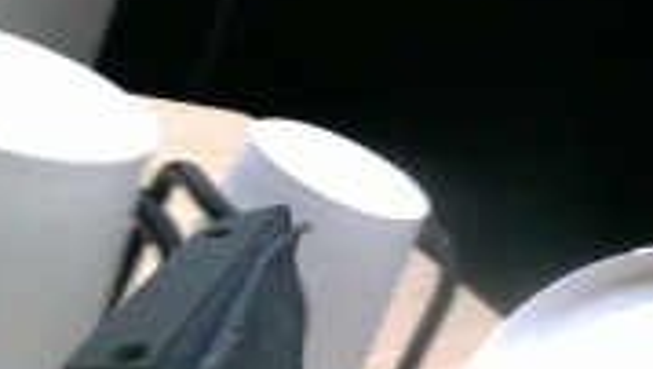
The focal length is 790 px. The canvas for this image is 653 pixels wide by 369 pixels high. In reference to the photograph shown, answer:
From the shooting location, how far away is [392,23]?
1.406 metres

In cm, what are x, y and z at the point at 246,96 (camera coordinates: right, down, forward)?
(-14.7, -17.0, 162.1)

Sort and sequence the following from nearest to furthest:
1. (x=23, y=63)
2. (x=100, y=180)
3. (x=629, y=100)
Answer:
1. (x=100, y=180)
2. (x=23, y=63)
3. (x=629, y=100)

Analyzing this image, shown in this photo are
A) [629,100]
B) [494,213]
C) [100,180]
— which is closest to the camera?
[100,180]

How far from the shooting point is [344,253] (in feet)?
0.686

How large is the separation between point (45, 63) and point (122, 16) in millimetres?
1405

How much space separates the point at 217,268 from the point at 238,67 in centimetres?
156.6

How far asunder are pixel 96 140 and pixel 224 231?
63 millimetres

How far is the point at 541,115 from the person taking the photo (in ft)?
3.992

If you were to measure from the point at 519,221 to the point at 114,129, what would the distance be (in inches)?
44.44

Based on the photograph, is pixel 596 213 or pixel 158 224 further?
pixel 596 213

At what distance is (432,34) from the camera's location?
1354 millimetres

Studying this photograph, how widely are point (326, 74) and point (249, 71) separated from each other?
188 millimetres

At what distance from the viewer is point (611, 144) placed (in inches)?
44.99

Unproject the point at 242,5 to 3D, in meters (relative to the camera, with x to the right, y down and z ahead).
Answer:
(-0.149, -0.337, 1.573)

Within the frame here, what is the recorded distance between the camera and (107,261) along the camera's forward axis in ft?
0.529

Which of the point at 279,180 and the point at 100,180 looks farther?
the point at 279,180

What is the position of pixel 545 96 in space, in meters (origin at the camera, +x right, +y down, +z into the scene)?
(0.345, -0.139, 1.215)

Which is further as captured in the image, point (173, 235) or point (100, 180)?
point (173, 235)

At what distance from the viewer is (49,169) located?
0.138 m

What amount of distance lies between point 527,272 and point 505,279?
0.040 meters

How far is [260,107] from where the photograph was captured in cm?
158.8

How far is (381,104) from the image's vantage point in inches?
55.66
